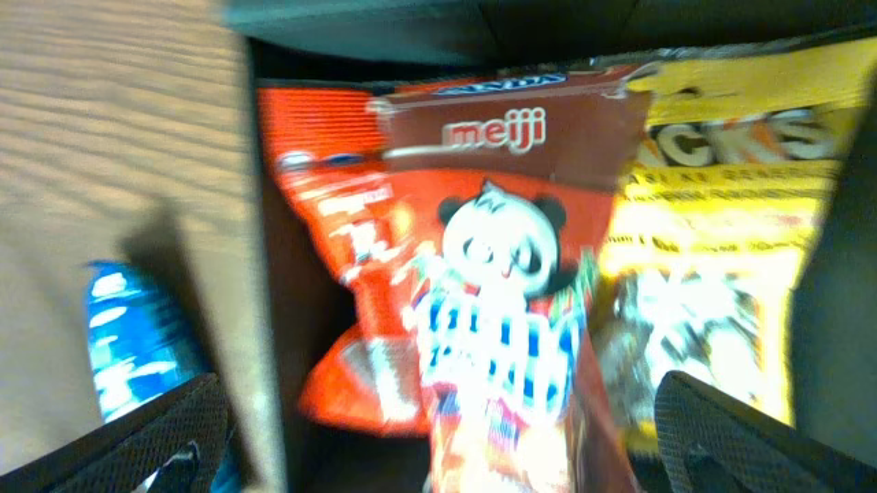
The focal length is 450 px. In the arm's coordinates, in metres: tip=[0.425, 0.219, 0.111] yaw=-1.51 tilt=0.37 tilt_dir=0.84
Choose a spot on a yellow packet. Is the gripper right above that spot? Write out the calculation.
Yellow packet: at (754, 117)
Going straight down, the gripper lands at: (503, 276)
Error right in the picture ≈ 0.082 m
Error up in the picture ≈ 0.066 m
Picture right, in the arm's axes = (cos(yaw), sin(yaw)) = (cos(-1.51), sin(-1.51)) = (0.061, -0.998)
Picture up, in the arm's axes = (-sin(yaw), cos(yaw)) = (0.998, 0.061)
Move = error right × picture right + error up × picture up = 0.082 × (0.061, -0.998) + 0.066 × (0.998, 0.061) = (0.071, -0.078) m
Goal = tip + move = (0.425, 0.219) + (0.071, -0.078) = (0.496, 0.141) m
Length of the move = √(0.071² + (-0.078)²) = 0.105 m
Lined up (within 0.02 m)? 0.105 ≥ 0.02, so no
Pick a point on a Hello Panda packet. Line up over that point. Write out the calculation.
Hello Panda packet: at (428, 218)
Going straight down, the gripper lands at: (503, 276)
Error right in the picture ≈ -0.019 m
Error up in the picture ≈ 0.033 m
Picture right, in the arm's axes = (cos(yaw), sin(yaw)) = (cos(-1.51), sin(-1.51)) = (0.061, -0.998)
Picture up, in the arm's axes = (-sin(yaw), cos(yaw)) = (0.998, 0.061)
Move = error right × picture right + error up × picture up = -0.019 × (0.061, -0.998) + 0.033 × (0.998, 0.061) = (0.032, 0.021) m
Goal = tip + move = (0.425, 0.219) + (0.032, 0.021) = (0.457, 0.240) m
Length of the move = √(0.032² + 0.021²) = 0.038 m
Lined up before moving (within 0.02 m)? 0.038 ≥ 0.02, so no
